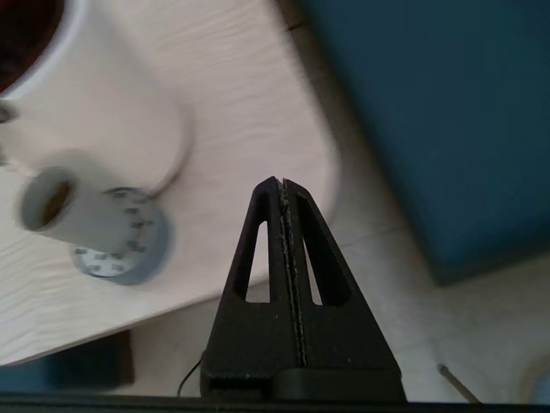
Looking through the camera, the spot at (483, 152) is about seventy-two centimetres away.
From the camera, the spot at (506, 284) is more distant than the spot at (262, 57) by forty-seven centimetres.
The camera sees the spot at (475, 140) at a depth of seventy-three centimetres.
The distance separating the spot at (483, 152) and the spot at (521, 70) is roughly nineteen centimetres.
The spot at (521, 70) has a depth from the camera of seventy-six centimetres.
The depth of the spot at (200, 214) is forty-eight centimetres.
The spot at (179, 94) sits fifty-seven centimetres from the camera.
